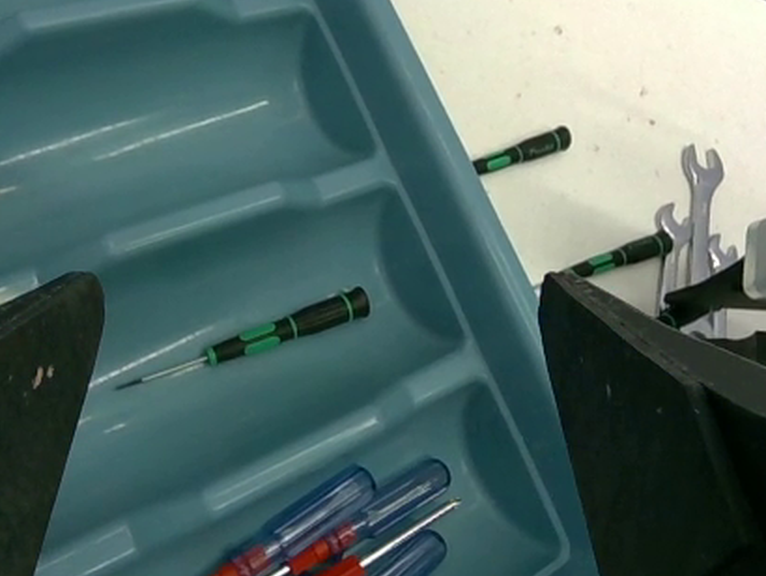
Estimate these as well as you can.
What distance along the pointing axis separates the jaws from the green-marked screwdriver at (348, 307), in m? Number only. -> 0.142
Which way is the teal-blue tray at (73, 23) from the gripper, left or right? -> left
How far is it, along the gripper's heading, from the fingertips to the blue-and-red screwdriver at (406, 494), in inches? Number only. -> 1.9
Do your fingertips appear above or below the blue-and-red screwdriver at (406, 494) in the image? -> above
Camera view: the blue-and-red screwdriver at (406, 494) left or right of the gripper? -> right
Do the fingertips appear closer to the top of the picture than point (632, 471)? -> yes
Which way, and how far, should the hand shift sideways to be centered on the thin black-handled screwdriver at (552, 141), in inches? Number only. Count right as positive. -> 6.2
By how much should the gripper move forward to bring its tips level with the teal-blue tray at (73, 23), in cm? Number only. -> 22.0
